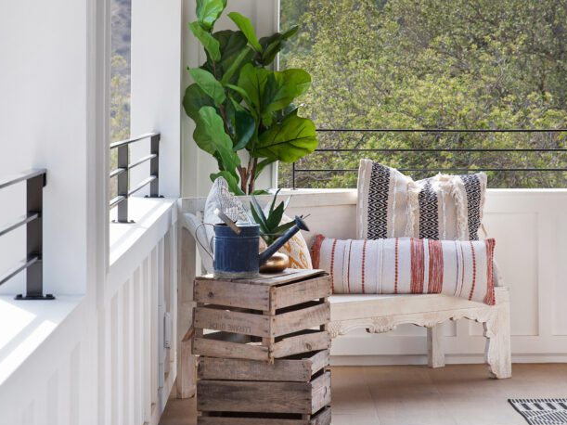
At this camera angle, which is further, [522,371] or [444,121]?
[444,121]

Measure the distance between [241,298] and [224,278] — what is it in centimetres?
10

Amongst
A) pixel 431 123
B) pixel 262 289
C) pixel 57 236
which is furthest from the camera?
pixel 431 123

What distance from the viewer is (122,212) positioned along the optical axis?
3.10m

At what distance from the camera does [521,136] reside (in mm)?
7565

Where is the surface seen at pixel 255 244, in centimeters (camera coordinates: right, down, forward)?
(-10, 11, 326)

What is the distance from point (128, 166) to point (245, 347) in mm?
756

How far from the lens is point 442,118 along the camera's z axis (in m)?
7.38

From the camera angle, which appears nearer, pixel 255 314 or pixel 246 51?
pixel 255 314

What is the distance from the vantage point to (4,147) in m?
1.96

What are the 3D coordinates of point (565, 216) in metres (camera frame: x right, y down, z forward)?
(1.37, 0.02, 4.47)

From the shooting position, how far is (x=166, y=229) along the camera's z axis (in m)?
3.62

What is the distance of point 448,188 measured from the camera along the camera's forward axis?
4.29 meters

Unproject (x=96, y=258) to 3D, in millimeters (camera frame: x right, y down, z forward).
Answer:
(-436, 107, 2127)

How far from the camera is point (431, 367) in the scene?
4366 millimetres

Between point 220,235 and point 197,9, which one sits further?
point 197,9

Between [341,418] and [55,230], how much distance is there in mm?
1935

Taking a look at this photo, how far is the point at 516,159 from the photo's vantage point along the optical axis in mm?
7522

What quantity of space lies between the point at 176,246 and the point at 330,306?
0.71 m

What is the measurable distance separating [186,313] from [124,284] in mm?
1182

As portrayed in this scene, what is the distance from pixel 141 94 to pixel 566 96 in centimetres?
463

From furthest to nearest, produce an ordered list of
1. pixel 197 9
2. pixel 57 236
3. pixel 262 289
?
pixel 197 9 → pixel 262 289 → pixel 57 236

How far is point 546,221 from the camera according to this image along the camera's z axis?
4.46 metres
